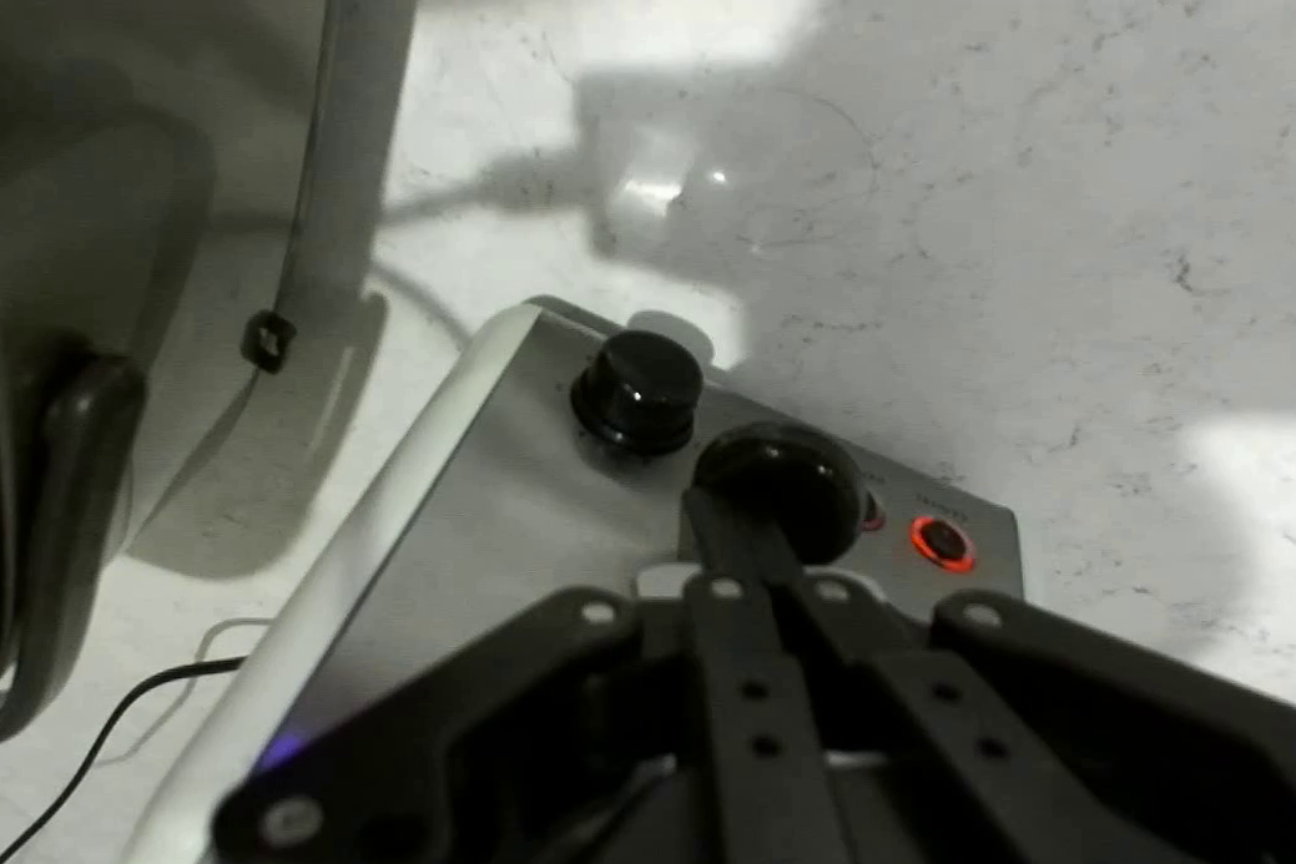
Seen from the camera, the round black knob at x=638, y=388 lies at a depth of 0.20 metres.
